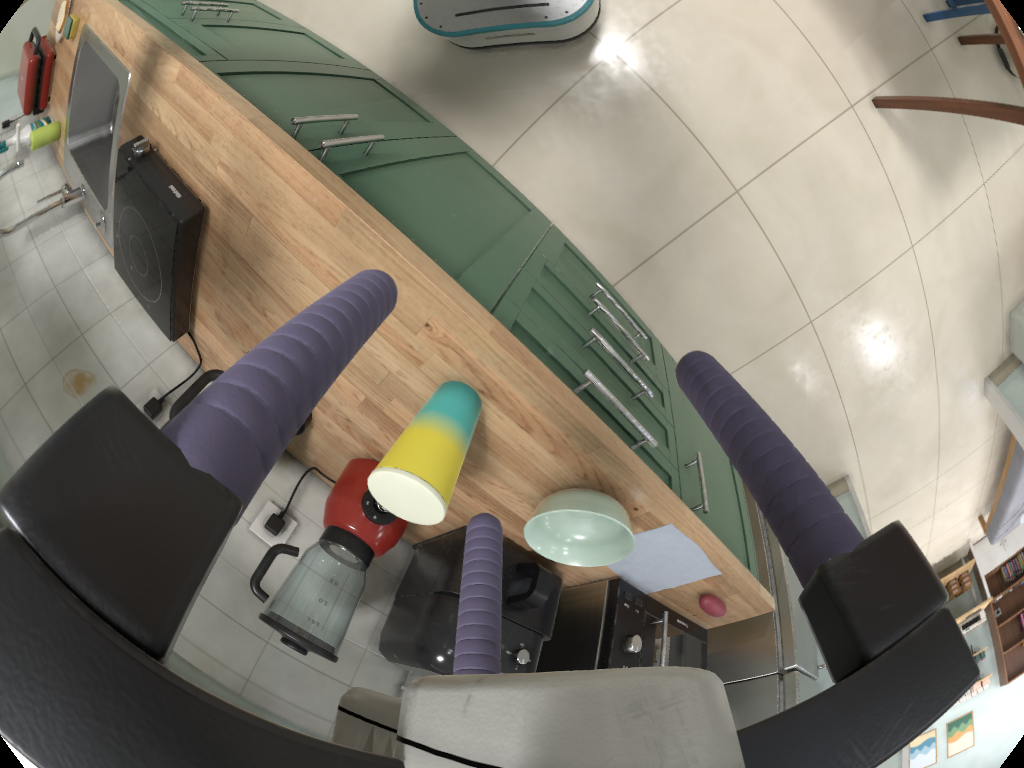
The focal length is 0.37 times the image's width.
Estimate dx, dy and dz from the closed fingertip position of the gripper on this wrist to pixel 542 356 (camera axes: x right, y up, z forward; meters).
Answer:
(0.046, 0.053, 0.467)

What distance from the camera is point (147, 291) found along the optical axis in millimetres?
485

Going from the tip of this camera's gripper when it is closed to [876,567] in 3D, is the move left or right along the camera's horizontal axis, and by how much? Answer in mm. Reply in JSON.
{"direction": "right", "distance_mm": 65}

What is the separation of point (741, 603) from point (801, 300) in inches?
42.20

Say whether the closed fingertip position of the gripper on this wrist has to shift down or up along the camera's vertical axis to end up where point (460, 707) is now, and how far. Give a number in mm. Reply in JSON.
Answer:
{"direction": "down", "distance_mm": 26}

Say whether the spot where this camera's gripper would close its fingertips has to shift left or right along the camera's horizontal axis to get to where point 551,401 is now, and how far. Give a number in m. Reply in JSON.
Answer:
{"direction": "right", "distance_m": 0.048}

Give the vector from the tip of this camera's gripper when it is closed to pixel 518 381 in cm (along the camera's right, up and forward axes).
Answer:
(0.5, 1.1, 33.7)

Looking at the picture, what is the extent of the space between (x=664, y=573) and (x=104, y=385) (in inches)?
51.76

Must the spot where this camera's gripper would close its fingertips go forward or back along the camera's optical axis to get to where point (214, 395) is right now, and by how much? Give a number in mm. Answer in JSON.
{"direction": "back", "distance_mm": 99}

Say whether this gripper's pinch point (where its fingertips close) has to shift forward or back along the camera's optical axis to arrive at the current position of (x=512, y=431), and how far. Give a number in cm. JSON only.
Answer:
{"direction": "forward", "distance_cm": 39.3}

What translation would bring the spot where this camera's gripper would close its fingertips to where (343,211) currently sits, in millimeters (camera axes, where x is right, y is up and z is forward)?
(-207, 216, 247)

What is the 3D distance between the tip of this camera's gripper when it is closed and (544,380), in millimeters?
342

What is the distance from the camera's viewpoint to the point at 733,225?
1026mm

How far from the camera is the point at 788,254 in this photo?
1.012 m

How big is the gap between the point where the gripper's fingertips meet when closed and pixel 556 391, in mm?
350

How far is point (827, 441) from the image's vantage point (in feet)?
4.557

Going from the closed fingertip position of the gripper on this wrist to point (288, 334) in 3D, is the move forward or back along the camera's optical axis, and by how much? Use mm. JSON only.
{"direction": "back", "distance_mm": 79}

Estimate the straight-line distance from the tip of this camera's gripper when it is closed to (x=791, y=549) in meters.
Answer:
0.103

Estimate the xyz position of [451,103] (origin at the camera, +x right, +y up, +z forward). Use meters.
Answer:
(-0.204, 0.946, 1.005)

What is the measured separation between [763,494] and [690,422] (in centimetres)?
106.6
